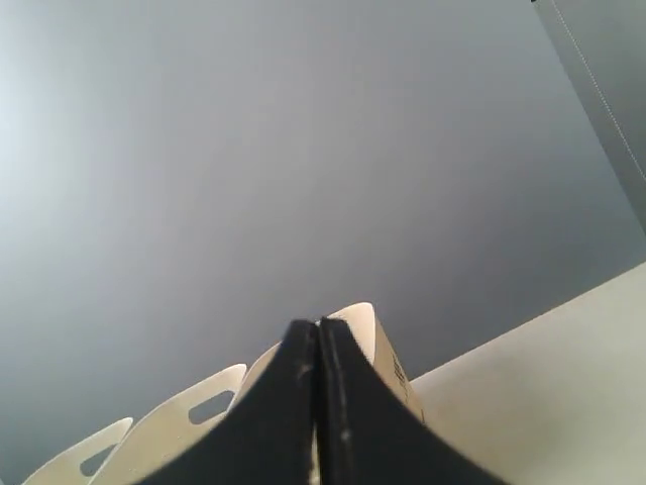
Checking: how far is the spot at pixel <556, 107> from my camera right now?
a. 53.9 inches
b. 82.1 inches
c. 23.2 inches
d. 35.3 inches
d
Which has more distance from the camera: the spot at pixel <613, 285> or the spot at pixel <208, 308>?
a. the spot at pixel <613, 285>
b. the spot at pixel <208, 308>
b
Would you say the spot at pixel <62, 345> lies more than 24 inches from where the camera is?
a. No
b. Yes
b
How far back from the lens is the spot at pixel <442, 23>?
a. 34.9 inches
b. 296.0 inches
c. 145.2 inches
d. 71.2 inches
a
